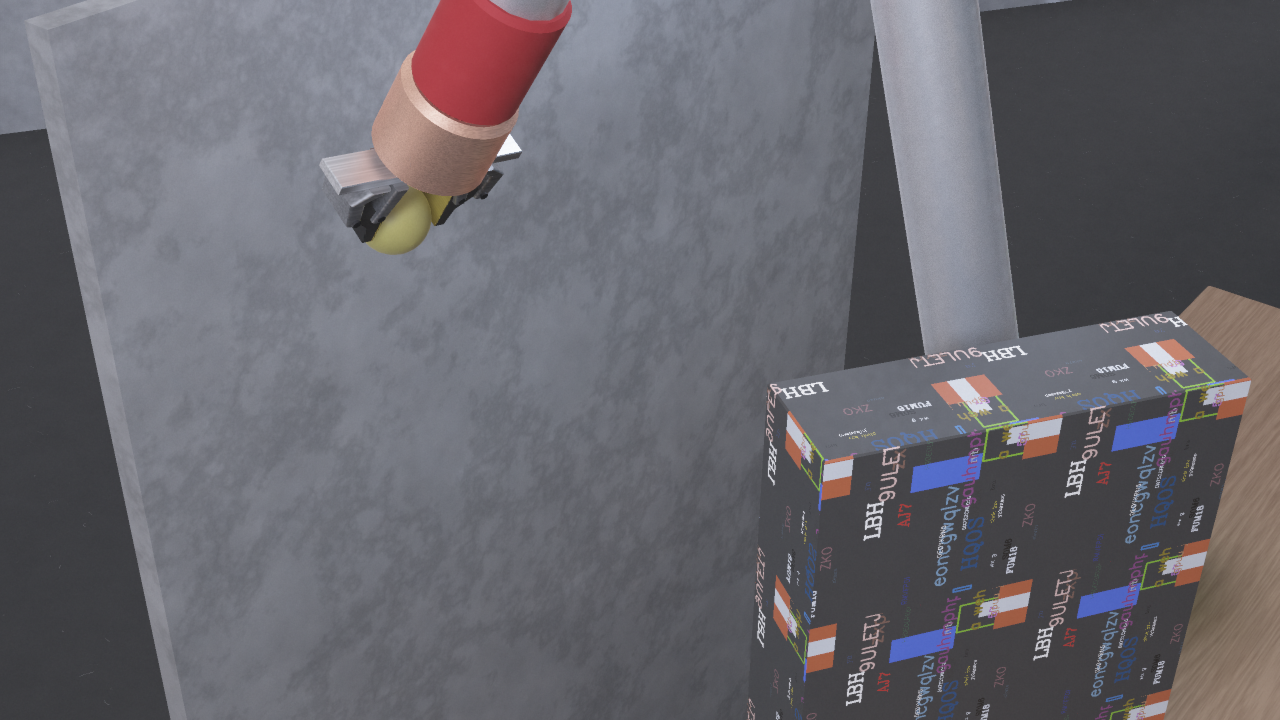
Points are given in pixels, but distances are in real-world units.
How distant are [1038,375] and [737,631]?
1054 mm

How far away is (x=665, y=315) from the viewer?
1.356 meters

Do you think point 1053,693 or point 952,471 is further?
point 1053,693

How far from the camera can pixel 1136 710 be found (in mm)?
778

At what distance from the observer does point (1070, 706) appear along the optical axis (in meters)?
0.760

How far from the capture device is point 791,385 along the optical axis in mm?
672

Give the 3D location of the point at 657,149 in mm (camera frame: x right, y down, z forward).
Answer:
(14, -165, 1260)

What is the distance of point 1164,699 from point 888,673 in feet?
0.547

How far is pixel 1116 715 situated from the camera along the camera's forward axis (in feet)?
2.544

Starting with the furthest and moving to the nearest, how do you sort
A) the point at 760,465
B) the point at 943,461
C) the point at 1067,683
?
the point at 760,465 → the point at 1067,683 → the point at 943,461

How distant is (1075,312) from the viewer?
287.9cm

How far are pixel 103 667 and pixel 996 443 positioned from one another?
5.644 ft

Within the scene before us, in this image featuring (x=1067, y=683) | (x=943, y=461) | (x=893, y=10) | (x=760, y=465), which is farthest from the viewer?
(x=760, y=465)

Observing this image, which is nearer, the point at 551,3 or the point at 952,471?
the point at 952,471

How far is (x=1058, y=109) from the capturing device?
362.5 centimetres

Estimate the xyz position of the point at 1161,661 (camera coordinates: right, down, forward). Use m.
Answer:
(0.248, 0.144, 0.764)

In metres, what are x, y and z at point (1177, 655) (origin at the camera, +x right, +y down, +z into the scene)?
(0.257, 0.141, 0.766)

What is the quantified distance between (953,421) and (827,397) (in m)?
0.052

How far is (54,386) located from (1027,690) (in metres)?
2.231

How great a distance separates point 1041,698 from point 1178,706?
23.9 cm

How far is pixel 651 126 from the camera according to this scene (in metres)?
1.242

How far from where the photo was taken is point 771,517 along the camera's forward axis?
0.697 m

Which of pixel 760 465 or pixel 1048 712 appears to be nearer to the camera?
pixel 1048 712
